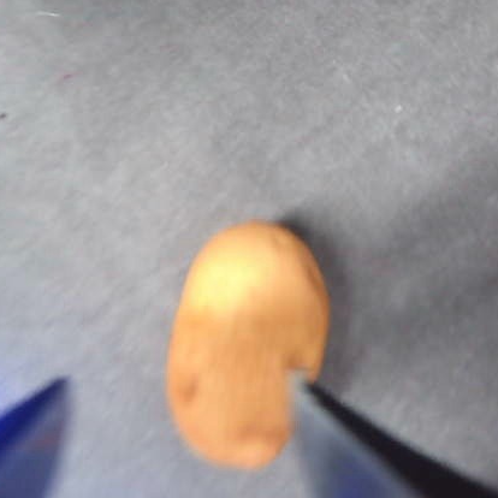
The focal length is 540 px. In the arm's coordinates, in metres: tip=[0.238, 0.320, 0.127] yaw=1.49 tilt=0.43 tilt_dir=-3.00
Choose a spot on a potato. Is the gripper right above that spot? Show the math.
Potato: pixel (249, 341)
Going straight down, the gripper lands at: (203, 364)
Offset right in the image ≈ 0.016 m
Offset up in the image ≈ 0.009 m
Image right, in the arm's axes = (cos(yaw), sin(yaw)) = (cos(1.49), sin(1.49)) = (0.081, 0.997)
Image up, in the arm's axes = (-sin(yaw), cos(yaw)) = (-0.997, 0.081)
Move = offset right × image right + offset up × image up = 0.016 × (0.081, 0.997) + 0.009 × (-0.997, 0.081) = (-0.008, 0.017) m
New position = tip + move = (0.238, 0.320) + (-0.008, 0.017) = (0.230, 0.337) m
Distance to move = √((-0.008)² + 0.017²) = 0.019 m
Lined up (within 0.02 m)? 0.019 < 0.02, so yes
